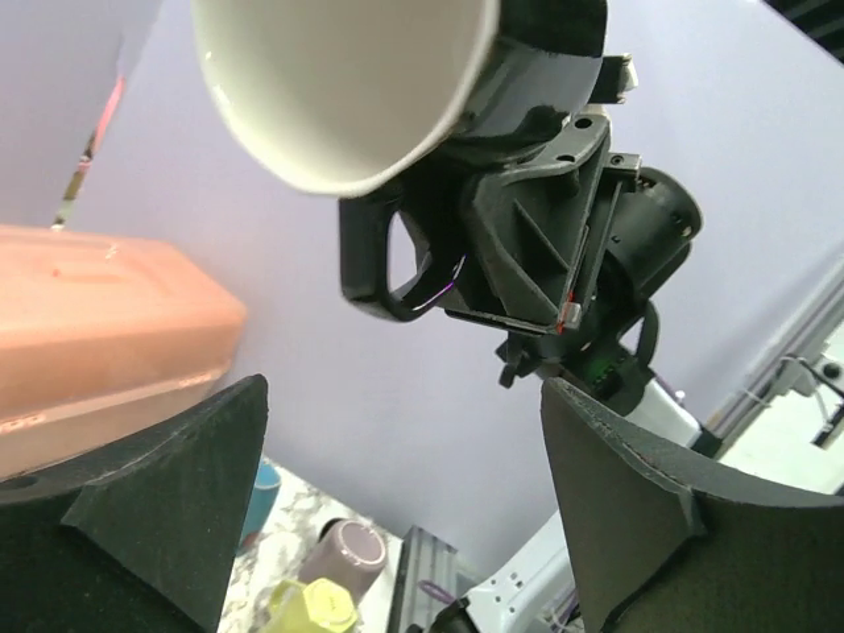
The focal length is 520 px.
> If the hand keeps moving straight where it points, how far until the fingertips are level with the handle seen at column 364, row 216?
Counting only the direction the gripper points, the handle seen at column 364, row 216 is ahead of the jaw tips by 23 mm.
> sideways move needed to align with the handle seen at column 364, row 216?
In the left-right direction, the handle seen at column 364, row 216 is displaced from the claw by 9 mm to the left.
